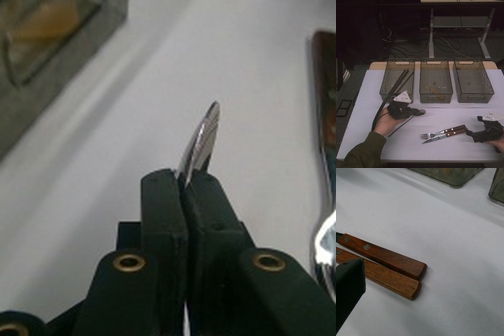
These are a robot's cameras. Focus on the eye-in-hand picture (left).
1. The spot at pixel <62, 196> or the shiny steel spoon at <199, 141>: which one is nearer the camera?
shiny steel spoon at <199, 141>
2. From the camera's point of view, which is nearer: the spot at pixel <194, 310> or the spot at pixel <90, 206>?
spot at pixel <194, 310>
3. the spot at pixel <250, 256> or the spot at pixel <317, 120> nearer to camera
spot at pixel <250, 256>
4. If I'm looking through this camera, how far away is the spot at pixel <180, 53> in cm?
25.0
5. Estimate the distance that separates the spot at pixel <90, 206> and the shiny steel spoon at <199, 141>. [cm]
8.3
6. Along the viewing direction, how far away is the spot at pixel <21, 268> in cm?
16.3
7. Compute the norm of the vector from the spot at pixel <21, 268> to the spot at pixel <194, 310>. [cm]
10.9
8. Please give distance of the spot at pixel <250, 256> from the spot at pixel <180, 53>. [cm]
19.8
